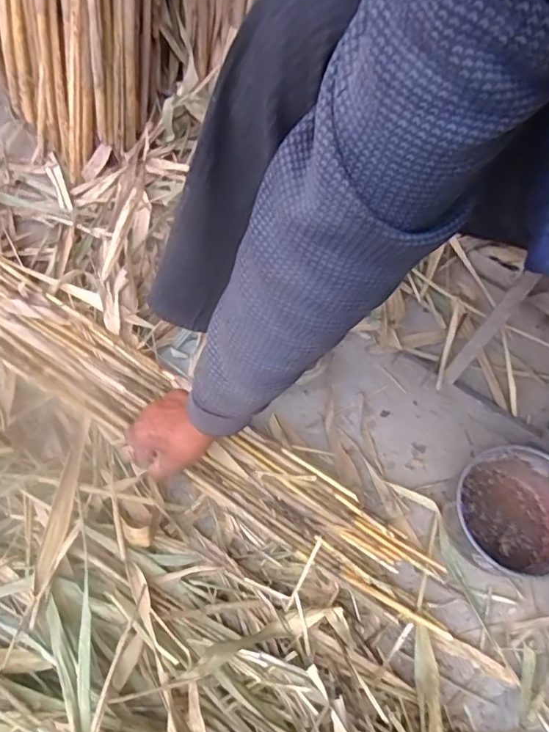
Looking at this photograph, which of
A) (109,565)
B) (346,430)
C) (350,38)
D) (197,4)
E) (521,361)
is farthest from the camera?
(197,4)

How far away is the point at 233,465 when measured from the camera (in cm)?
64.0

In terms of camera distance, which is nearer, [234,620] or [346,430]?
[234,620]

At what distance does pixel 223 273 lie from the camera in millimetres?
520

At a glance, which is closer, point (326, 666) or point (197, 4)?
point (326, 666)

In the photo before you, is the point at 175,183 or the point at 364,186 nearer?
the point at 364,186

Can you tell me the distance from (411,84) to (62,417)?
22.64 inches

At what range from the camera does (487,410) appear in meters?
0.770

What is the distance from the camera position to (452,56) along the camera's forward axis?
0.258 metres

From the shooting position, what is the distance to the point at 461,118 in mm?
280

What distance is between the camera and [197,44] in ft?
3.076

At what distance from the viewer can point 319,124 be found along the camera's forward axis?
0.321 m

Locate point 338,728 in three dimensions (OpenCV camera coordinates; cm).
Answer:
(6.3, 35.4, 47.6)

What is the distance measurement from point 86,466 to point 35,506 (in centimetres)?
9.5

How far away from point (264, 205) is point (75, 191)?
586 mm

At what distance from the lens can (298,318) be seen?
406 mm

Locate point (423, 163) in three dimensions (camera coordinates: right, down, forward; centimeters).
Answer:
(7.5, -10.2, 29.9)

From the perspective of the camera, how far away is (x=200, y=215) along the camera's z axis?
0.464 metres

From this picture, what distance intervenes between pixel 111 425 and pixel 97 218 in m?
0.332

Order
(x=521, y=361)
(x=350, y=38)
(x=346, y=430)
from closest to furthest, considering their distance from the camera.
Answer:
(x=350, y=38)
(x=346, y=430)
(x=521, y=361)

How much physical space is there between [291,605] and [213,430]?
24.0 centimetres

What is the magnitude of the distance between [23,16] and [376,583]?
0.906m

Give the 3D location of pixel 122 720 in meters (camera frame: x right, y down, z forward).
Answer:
(-0.153, 0.358, 0.472)
